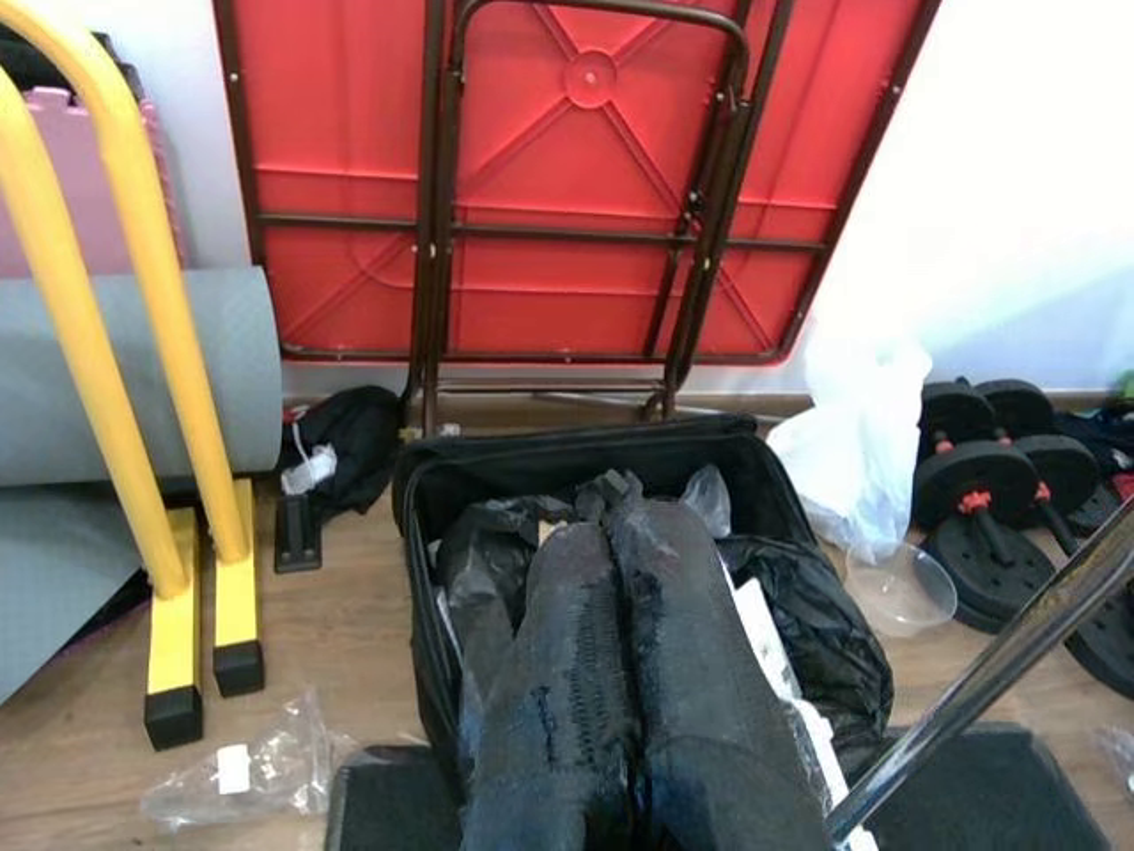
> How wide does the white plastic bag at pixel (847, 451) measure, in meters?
0.23 meters.
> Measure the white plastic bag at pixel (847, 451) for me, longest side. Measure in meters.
0.34 meters.
